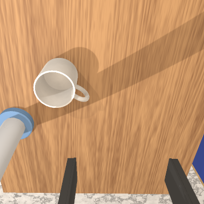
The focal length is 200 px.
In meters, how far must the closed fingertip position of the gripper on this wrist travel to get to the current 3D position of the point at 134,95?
0.378

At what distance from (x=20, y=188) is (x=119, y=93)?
46.0 cm

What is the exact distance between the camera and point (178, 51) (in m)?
0.449

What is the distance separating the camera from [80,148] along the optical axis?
1.883 feet

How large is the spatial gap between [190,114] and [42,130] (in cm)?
40.5

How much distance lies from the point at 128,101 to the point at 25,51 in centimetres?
27.1

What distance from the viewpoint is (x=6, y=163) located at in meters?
0.390

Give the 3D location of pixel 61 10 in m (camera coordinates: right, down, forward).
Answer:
(-0.081, -0.186, 0.399)

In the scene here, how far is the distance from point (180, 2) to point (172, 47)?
9.1 cm

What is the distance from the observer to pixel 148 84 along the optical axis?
19.11 inches

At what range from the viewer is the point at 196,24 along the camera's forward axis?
1.386ft

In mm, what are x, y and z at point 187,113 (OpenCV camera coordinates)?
(231, 32, 532)

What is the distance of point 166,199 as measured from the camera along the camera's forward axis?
1.860 meters

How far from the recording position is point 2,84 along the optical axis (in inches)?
18.51

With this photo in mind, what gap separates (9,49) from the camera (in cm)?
43.2

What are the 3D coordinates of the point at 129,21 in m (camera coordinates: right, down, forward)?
(0.058, -0.170, 0.414)

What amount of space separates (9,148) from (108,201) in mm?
1660

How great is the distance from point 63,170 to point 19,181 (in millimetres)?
151

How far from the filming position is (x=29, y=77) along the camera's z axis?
0.465 m
